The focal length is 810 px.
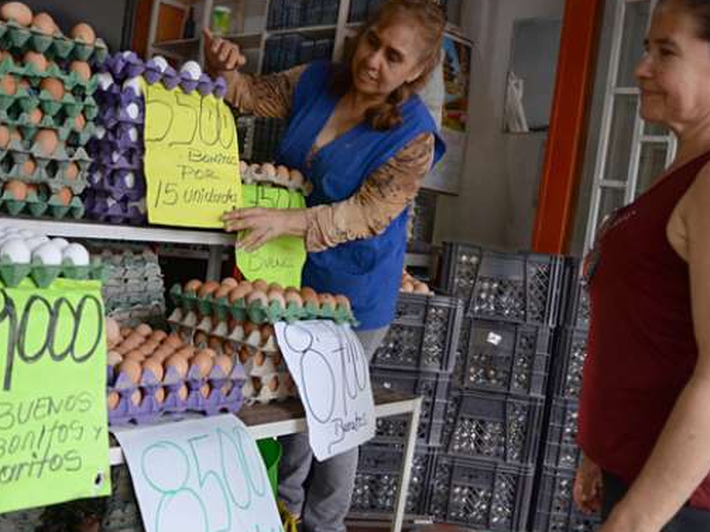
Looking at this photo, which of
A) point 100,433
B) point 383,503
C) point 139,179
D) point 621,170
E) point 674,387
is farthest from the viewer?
point 621,170

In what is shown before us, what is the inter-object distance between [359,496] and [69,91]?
2.10 meters

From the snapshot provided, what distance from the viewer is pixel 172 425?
146cm

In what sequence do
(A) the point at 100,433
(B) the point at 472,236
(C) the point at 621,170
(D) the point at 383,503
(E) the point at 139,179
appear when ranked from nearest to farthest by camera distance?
(A) the point at 100,433
(E) the point at 139,179
(D) the point at 383,503
(C) the point at 621,170
(B) the point at 472,236

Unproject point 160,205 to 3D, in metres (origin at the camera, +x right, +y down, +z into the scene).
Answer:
(-0.41, -0.13, 1.69)

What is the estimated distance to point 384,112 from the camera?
1883 millimetres

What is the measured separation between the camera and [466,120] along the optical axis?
468cm

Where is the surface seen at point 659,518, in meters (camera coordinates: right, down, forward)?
(0.37, 0.31, 1.01)

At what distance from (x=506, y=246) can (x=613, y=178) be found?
33.7 inches

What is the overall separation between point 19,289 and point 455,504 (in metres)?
2.64

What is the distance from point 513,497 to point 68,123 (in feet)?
8.61

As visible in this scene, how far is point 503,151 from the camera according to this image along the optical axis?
454 cm

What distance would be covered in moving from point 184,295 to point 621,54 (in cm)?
278

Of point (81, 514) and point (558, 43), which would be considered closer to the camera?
point (81, 514)

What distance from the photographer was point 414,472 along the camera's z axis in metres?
3.39

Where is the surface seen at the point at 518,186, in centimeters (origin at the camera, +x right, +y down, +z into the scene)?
(89, -43, 448)

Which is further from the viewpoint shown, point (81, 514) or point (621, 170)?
point (621, 170)

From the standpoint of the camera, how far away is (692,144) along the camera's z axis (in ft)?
3.73

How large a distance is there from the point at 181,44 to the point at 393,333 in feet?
13.2

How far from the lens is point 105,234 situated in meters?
1.67

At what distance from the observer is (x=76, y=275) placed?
129cm

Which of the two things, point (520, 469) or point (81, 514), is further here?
point (520, 469)

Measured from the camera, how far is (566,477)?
3.48 metres
